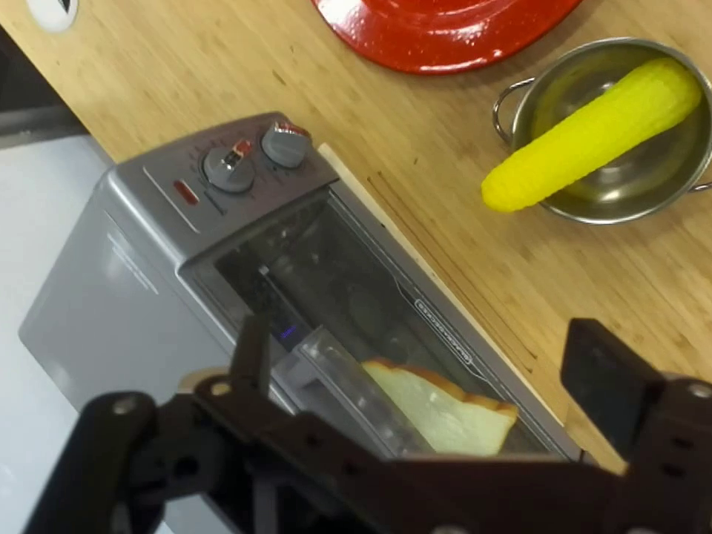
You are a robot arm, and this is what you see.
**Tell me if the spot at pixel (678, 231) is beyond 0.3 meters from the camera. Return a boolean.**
True

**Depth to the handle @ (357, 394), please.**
Approx. 0.277 meters

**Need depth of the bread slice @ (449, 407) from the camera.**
Approx. 0.423 meters

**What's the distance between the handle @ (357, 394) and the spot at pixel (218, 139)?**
Approx. 0.225 meters

